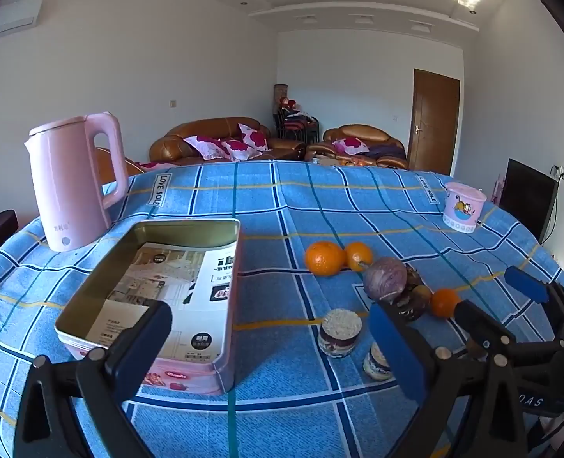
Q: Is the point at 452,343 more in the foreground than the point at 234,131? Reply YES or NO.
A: YES
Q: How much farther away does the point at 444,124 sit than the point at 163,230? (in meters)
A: 2.91
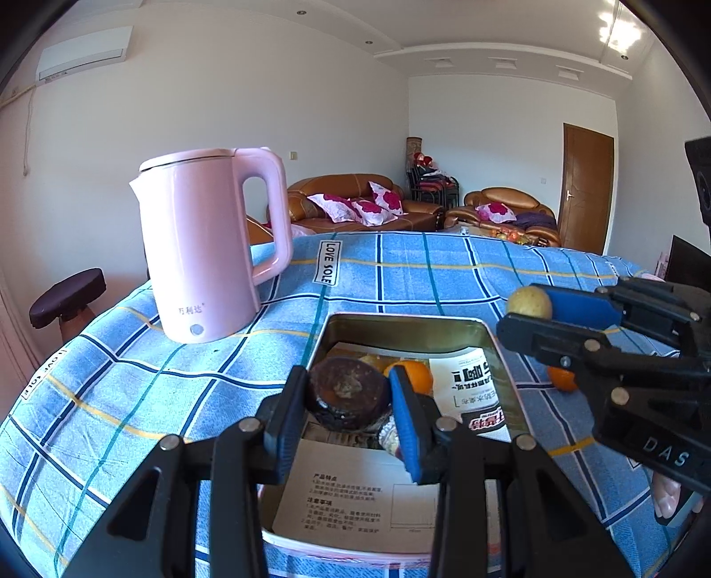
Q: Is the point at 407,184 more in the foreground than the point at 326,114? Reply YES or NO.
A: NO
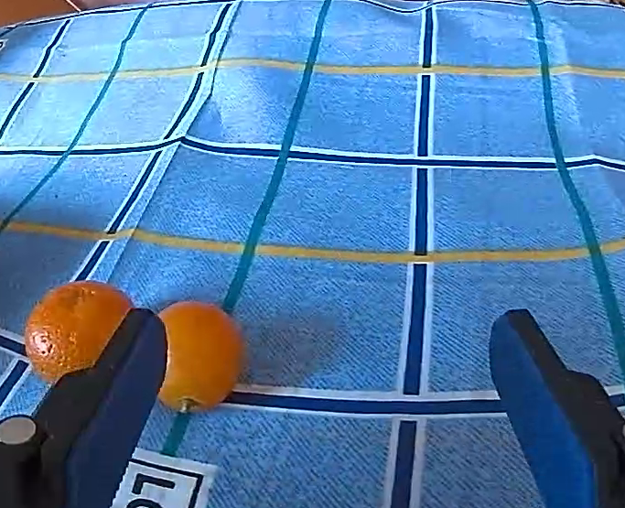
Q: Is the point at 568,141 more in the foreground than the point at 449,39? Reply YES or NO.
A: YES
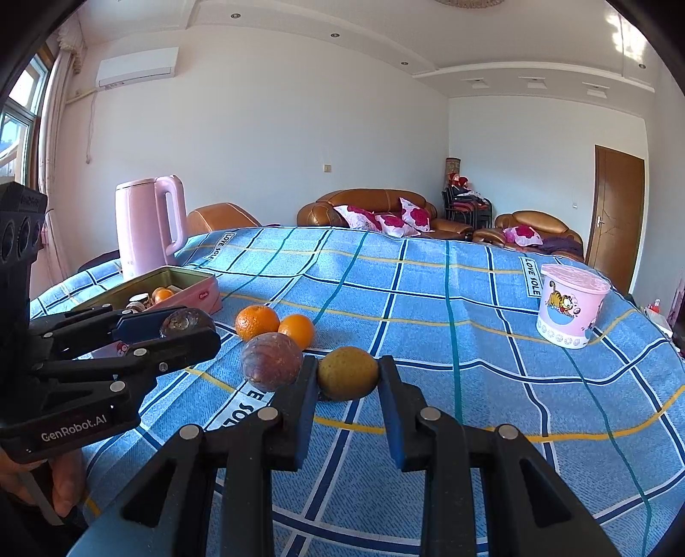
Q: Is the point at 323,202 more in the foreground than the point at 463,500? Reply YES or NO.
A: NO
